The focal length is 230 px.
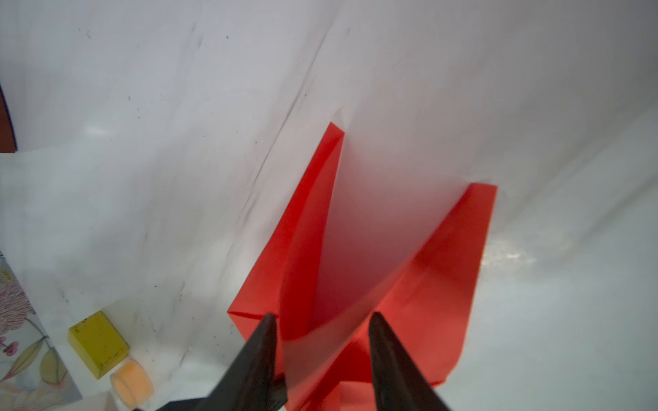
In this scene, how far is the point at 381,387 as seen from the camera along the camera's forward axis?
3.06 inches

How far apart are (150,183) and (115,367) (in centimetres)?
29.7

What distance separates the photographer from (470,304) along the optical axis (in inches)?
4.13

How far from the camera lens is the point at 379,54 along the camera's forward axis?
9.5 cm

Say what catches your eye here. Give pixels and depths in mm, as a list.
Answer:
- paper (434, 277): 106 mm
- orange cylinder (131, 382): 268 mm
- small yellow block (98, 343): 263 mm

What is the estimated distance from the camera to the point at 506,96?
0.272ft

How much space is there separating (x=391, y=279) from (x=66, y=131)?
0.298 m

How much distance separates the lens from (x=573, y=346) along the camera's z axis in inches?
3.70

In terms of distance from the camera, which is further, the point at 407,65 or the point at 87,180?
the point at 87,180

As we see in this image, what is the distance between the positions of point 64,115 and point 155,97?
0.129 meters

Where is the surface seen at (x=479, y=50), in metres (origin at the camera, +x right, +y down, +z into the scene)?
(0.057, -0.049, 0.083)

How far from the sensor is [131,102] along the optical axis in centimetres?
16.4

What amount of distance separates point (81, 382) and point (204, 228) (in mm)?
492

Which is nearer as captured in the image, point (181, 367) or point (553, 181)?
point (553, 181)

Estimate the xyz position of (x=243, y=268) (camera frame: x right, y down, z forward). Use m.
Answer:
(-0.054, 0.048, 0.161)

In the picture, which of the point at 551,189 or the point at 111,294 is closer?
the point at 551,189

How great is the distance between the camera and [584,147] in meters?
0.078

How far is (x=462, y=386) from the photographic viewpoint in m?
0.118
